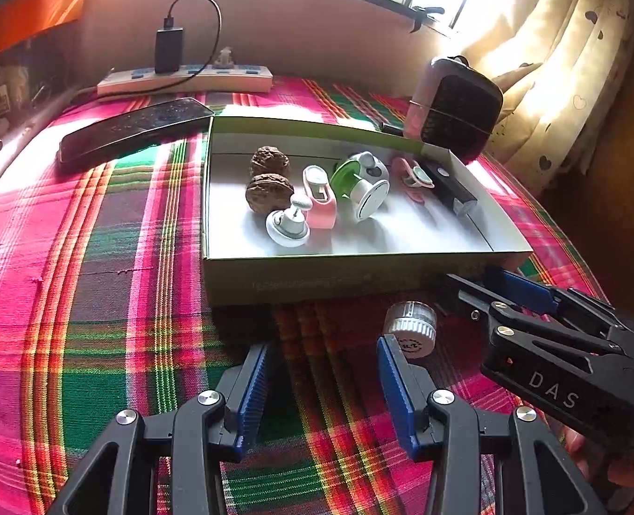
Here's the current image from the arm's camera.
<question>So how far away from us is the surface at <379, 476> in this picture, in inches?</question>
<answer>4 in</answer>
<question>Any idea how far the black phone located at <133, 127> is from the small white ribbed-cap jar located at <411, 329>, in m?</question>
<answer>0.28 m</answer>
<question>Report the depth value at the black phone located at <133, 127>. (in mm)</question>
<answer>209 mm</answer>
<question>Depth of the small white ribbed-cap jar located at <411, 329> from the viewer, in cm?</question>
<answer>12 cm</answer>
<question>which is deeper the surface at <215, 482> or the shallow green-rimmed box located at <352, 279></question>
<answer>the shallow green-rimmed box located at <352, 279></answer>
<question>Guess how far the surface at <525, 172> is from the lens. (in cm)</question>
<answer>75 cm</answer>
